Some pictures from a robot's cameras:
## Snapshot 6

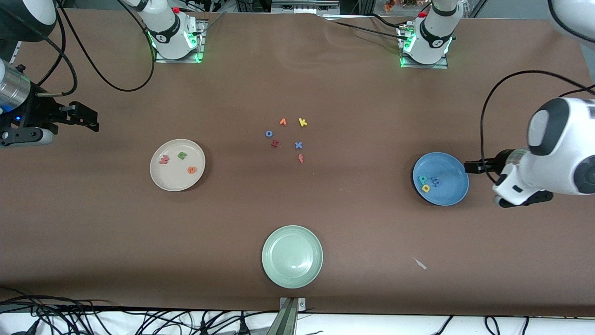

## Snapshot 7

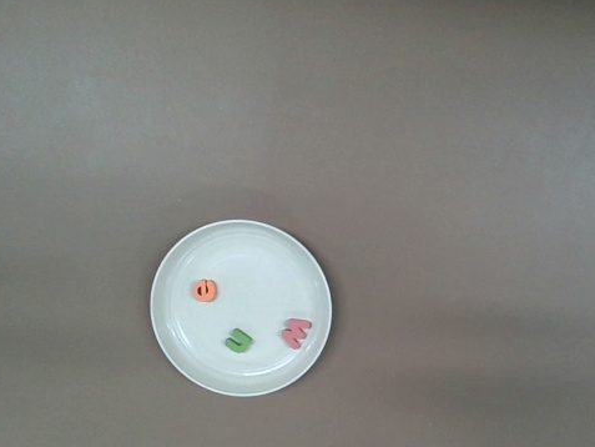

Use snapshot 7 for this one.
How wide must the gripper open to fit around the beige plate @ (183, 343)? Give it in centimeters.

20.0 centimeters

